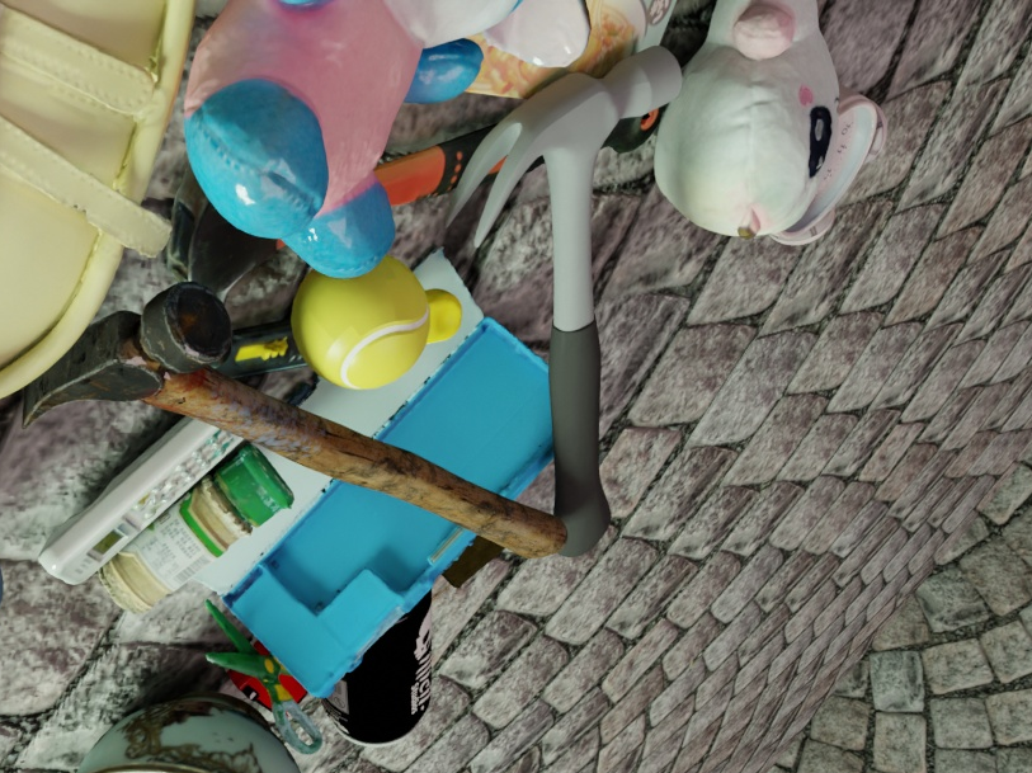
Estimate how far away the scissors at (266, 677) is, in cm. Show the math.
Edges: (209, 612), (320, 731)
True size parallel to the image plane: about 10.3 cm
Size in pixels = sqrt((320 - 209)^2 + (731 - 612)^2) = 163 px
Focal length: about 1160 px
Depth = focal length * true size / size in pixels = 1160 * 10.3 / 163 = 73.3 cm
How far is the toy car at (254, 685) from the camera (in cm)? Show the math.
Edges: (252, 640), (305, 698)
True size parallel to the image plane: about 5.6 cm
Size in pixels = sqrt((305 - 252)^2 + (698 - 640)^2) = 79 px
Depth = focal length * true size / size in pixels = 1160 * 5.6 / 79 = 82.2 cm
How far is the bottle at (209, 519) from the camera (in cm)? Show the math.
Edges: (108, 592), (275, 469)
True size parallel to the image plane: about 11.2 cm
Size in pixels = sqrt((275 - 108)^2 + (592 - 469)^2) = 207 px
Depth = focal length * true size / size in pixels = 1160 * 11.2 / 207 = 62.8 cm
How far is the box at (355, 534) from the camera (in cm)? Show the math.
Edges: (514, 336), (242, 622)
True size parallel to the image plane: about 23.2 cm
Size in pixels = sqrt((514 - 242)^2 + (622 - 336)^2) = 395 px
Depth = focal length * true size / size in pixels = 1160 * 23.2 / 395 = 68.1 cm
